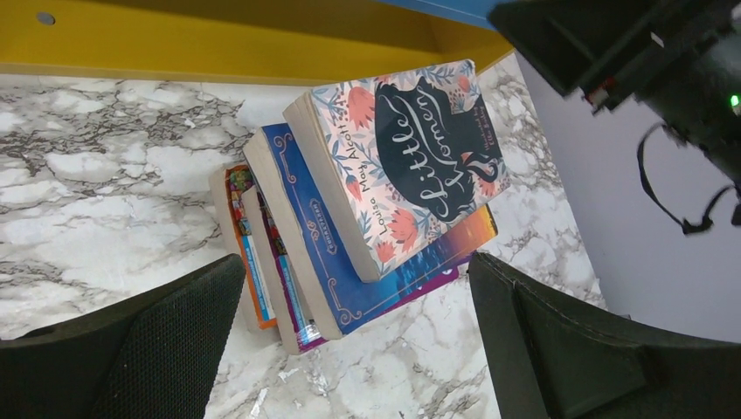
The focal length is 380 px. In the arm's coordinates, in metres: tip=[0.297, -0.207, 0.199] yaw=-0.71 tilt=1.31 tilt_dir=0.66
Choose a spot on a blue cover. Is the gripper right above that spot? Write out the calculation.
Blue cover: pixel (361, 300)
Where the gripper would land: (214, 310)
Offset right in the picture ≈ 0.070 m
Offset up in the picture ≈ 0.002 m
Picture right, in the arm's axes = (cos(yaw), sin(yaw)) = (cos(-0.71), sin(-0.71)) = (0.758, -0.652)
Picture up, in the arm's axes = (-sin(yaw), cos(yaw)) = (0.652, 0.758)
Move = offset right × picture right + offset up × picture up = 0.070 × (0.758, -0.652) + 0.002 × (0.652, 0.758) = (0.054, -0.044) m
Target = tip + move = (0.297, -0.207) + (0.054, -0.044) = (0.351, -0.251) m
Length of the move = √(0.054² + (-0.044)²) = 0.070 m
Lined up (within 0.02 m)? 0.070 ≥ 0.02, so no
